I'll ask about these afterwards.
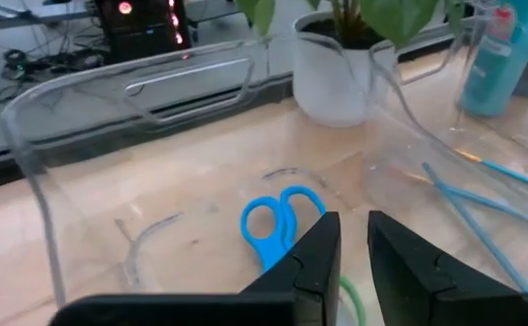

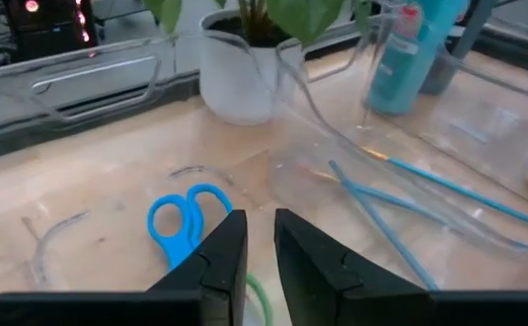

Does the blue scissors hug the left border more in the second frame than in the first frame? Yes
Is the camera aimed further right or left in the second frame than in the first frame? Right
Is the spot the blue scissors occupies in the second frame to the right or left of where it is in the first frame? Left
